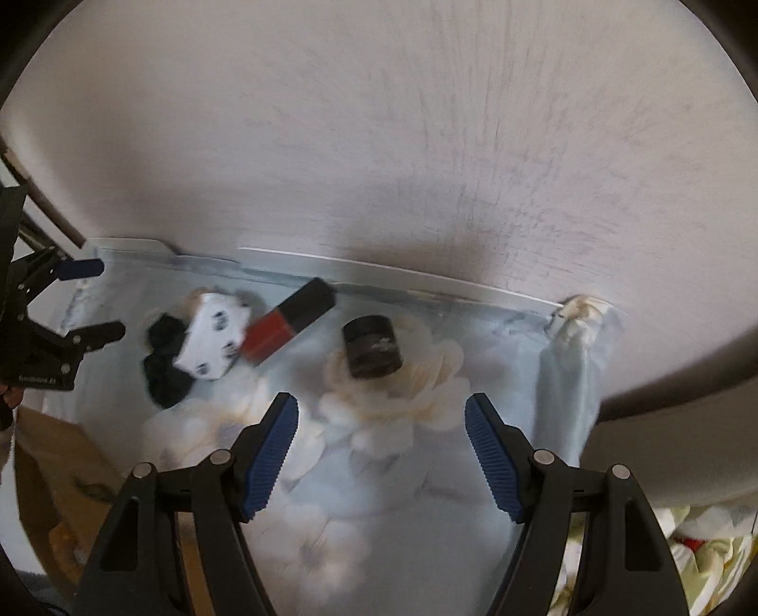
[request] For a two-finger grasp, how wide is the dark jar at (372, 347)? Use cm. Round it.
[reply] 3 centimeters wide.
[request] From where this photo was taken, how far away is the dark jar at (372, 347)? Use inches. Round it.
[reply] Roughly 7 inches.
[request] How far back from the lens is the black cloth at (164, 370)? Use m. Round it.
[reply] It's roughly 0.19 meters from the lens.
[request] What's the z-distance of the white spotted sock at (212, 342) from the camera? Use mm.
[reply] Close to 181 millimeters.
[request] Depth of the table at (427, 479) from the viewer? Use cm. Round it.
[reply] Around 17 centimeters.
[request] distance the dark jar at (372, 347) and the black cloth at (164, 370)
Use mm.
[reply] My estimate is 170 millimeters.
